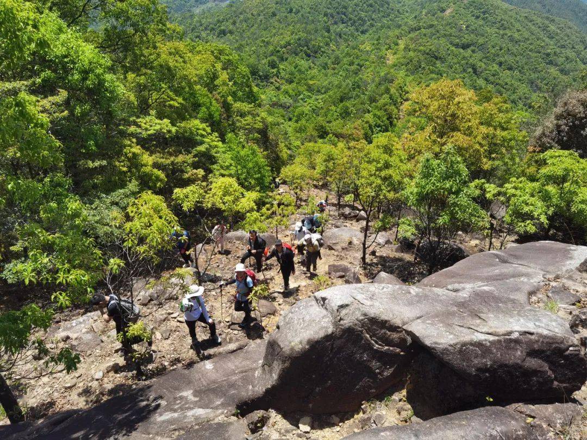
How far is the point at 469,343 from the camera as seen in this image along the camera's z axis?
5848mm

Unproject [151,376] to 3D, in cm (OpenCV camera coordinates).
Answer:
(-349, 386, 823)

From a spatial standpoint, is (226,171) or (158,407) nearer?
(158,407)

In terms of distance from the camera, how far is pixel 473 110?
1761cm

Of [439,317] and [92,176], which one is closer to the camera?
[439,317]

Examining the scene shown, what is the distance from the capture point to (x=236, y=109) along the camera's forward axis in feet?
95.6

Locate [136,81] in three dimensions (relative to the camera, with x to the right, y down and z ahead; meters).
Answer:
(-8.80, -7.76, 18.80)

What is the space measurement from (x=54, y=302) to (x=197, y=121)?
479 inches

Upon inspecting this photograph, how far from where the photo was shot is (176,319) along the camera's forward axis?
10.3 m

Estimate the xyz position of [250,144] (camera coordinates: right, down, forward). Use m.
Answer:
(-3.10, -5.46, 24.30)

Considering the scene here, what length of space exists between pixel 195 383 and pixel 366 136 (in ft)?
224

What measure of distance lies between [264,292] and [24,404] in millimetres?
6120

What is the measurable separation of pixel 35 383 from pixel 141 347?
2.54 m

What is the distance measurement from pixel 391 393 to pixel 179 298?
23.1 ft

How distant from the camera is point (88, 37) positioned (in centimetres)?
1752

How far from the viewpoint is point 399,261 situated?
1636 centimetres

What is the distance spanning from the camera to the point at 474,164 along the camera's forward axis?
18000mm

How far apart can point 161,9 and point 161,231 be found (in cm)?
1547

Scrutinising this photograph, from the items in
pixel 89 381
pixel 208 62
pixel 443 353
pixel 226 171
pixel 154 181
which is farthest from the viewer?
pixel 208 62

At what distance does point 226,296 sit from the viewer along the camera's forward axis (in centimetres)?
1162

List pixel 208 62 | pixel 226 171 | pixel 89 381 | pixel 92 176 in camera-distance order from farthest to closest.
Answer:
1. pixel 208 62
2. pixel 226 171
3. pixel 92 176
4. pixel 89 381

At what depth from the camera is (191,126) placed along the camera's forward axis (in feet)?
62.4

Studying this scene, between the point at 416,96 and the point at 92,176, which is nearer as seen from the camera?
the point at 92,176
